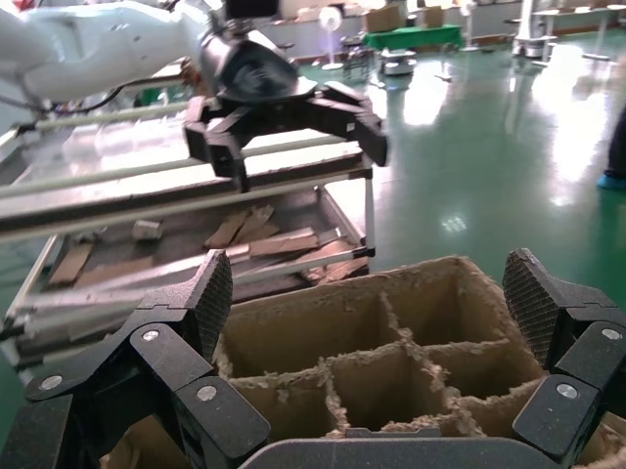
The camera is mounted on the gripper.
### Depth estimate for pixel [408, 79], please. No need to be exact.
~550 cm.

### Let me know whether pixel [433, 166] is farther from the camera than 240 cm.
Yes.

### Pixel [461, 141] from pixel [400, 451], distance? No need to be exact.
~373 cm.

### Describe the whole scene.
A black gripper is held over a cardboard box divided into compartments, with a white robot arm and another black gripper at the upper left. Behind the box is a rack with pieces of cardboard on its lower shelf. The room has a shiny green floor, and a table with a green cover stands in the background.

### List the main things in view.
In view are two black grippers, a white robot arm, a divided cardboard box, a rack holding cardboard pieces, a green-covered table and a shiny green floor.

### Any idea how far the box at pixel [390, 322] is from pixel [408, 79]? No need to be exact.
~560 cm.

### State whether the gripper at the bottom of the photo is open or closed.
The gripper is open, with its two fingers spread wide apart.

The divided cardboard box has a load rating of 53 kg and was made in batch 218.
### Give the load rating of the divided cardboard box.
53 kg

